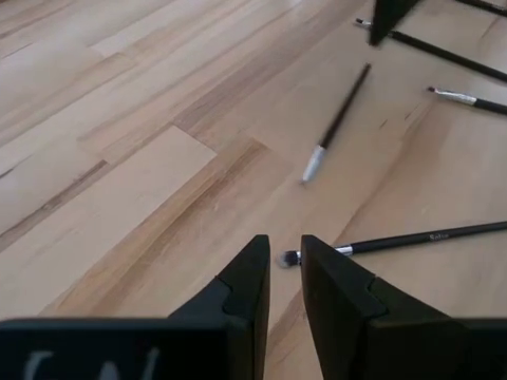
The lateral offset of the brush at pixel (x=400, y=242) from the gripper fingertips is 7.1cm right.
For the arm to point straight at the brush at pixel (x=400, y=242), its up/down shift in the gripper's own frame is 3.5cm down.
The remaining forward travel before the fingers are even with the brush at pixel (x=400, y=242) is 7.3cm.
